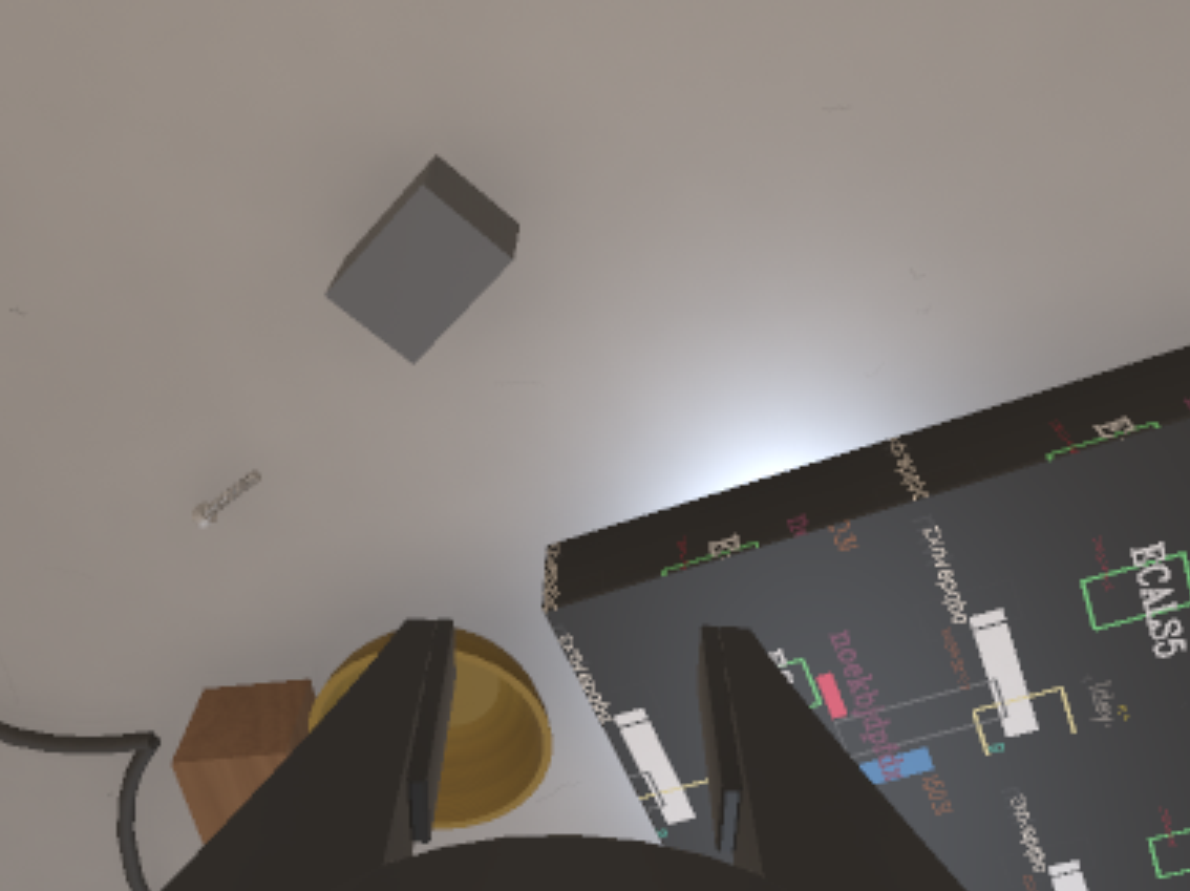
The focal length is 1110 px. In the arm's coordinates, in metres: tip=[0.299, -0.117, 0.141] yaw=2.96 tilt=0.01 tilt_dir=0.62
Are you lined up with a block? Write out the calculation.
Block: pixel (426, 259)
Spot straight below the gripper: (588, 216)
Error right in the image ≈ -0.042 m
Error up in the image ≈ -0.004 m
Image right, in the arm's axes = (cos(yaw), sin(yaw)) = (cos(2.96), sin(2.96)) = (-0.984, 0.181)
Image up, in the arm's axes = (-sin(yaw), cos(yaw)) = (-0.181, -0.984)
Move = error right × image right + error up × image up = -0.042 × (-0.984, 0.181) + (-0.004) × (-0.181, -0.984) = (0.042, -0.004) m
Goal = tip + move = (0.299, -0.117) + (0.042, -0.004) = (0.341, -0.121) m
Distance to move = √(0.042² + (-0.004)²) = 0.042 m
Lined up (within 0.02 m)? 0.042 ≥ 0.02, so no
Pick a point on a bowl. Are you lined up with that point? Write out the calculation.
Bowl: pixel (480, 735)
Spot straight below the gripper: (588, 216)
Error right in the image ≈ -0.034 m
Error up in the image ≈ -0.192 m
Image right, in the arm's axes = (cos(yaw), sin(yaw)) = (cos(2.96), sin(2.96)) = (-0.984, 0.181)
Image up, in the arm's axes = (-sin(yaw), cos(yaw)) = (-0.181, -0.984)
Move = error right × image right + error up × image up = -0.034 × (-0.984, 0.181) + (-0.192) × (-0.181, -0.984) = (0.068, 0.183) m
Goal = tip + move = (0.299, -0.117) + (0.068, 0.183) = (0.367, 0.066) m
Distance to move = √(0.068² + 0.183²) = 0.195 m
Lined up (within 0.02 m)? 0.195 ≥ 0.02, so no
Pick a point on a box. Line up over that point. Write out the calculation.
Box: pixel (1049, 669)
Spot straight below the gripper: (588, 216)
Error right in the image ≈ 0.144 m
Error up in the image ≈ -0.132 m
Image right, in the arm's axes = (cos(yaw), sin(yaw)) = (cos(2.96), sin(2.96)) = (-0.984, 0.181)
Image up, in the arm's axes = (-sin(yaw), cos(yaw)) = (-0.181, -0.984)
Move = error right × image right + error up × image up = 0.144 × (-0.984, 0.181) + (-0.132) × (-0.181, -0.984) = (-0.118, 0.156) m
Goal = tip + move = (0.299, -0.117) + (-0.118, 0.156) = (0.181, 0.039) m
Distance to move = √((-0.118)² + 0.156²) = 0.196 m
Lined up to begin with (within 0.02 m)? 0.196 ≥ 0.02, so no
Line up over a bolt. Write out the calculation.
Bolt: pixel (221, 502)
Spot straight below the gripper: (588, 216)
Error right in the image ≈ -0.115 m
Error up in the image ≈ -0.097 m
Image right, in the arm's axes = (cos(yaw), sin(yaw)) = (cos(2.96), sin(2.96)) = (-0.984, 0.181)
Image up, in the arm's axes = (-sin(yaw), cos(yaw)) = (-0.181, -0.984)
Move = error right × image right + error up × image up = -0.115 × (-0.984, 0.181) + (-0.097) × (-0.181, -0.984) = (0.131, 0.075) m
Goal = tip + move = (0.299, -0.117) + (0.131, 0.075) = (0.430, -0.042) m
Distance to move = √(0.131² + 0.075²) = 0.151 m
Lined up to begin with (within 0.02 m)? 0.151 ≥ 0.02, so no
